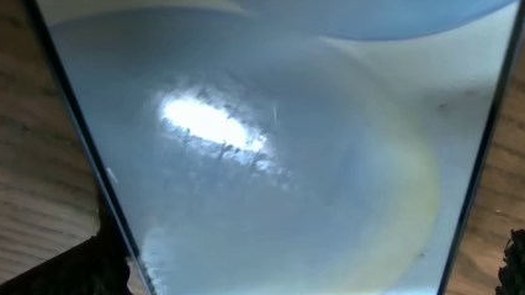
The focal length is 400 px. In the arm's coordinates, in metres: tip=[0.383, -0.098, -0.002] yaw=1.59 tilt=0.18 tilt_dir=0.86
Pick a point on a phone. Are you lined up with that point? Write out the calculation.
Phone: at (279, 27)
Where the gripper would land: (316, 254)
Offset right in the image ≈ -0.007 m
Offset up in the image ≈ 0.056 m
Image right, in the arm's axes = (cos(yaw), sin(yaw)) = (cos(1.59), sin(1.59)) = (-0.019, 1.000)
Image up, in the arm's axes = (-sin(yaw), cos(yaw)) = (-1.000, -0.019)
Move = offset right × image right + offset up × image up = -0.007 × (-0.019, 1.000) + 0.056 × (-1.000, -0.019) = (-0.056, -0.008) m
Target = tip + move = (0.383, -0.098) + (-0.056, -0.008) = (0.327, -0.106) m
Distance to move = √((-0.056)² + (-0.008)²) = 0.057 m
Lined up (within 0.02 m)? 0.057 ≥ 0.02, so no
